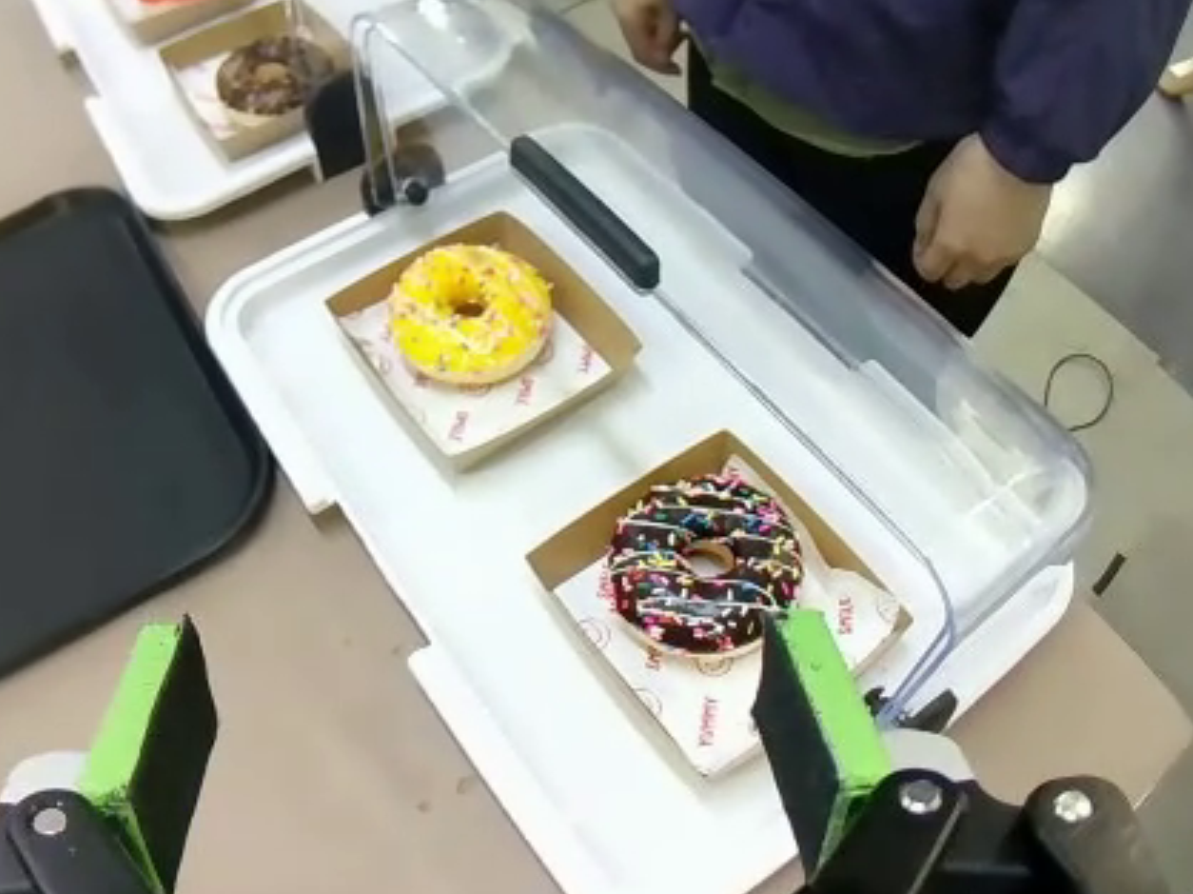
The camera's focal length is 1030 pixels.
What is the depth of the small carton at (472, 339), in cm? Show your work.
True span: about 13.0 cm
Edge pixels: (387, 393), (576, 275)
Apparent span = sqrt((576 - 387)^2 + (393 - 275)^2) = 223 px
Distance = focal length * true span / apparent span = 1030 * 13.0 / 223 = 60.0 cm
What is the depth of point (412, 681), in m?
0.47
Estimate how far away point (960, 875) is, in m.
0.08
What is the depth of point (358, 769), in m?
0.44
